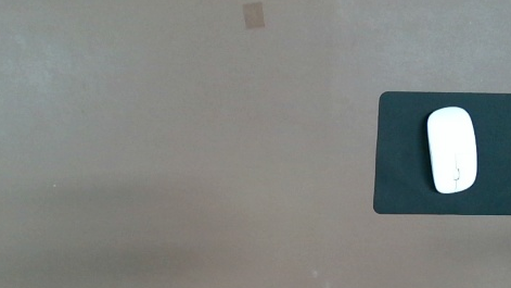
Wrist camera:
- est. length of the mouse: 11 cm
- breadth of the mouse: 6 cm
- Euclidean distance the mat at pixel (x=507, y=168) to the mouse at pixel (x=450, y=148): 9 cm
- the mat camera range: 56 cm
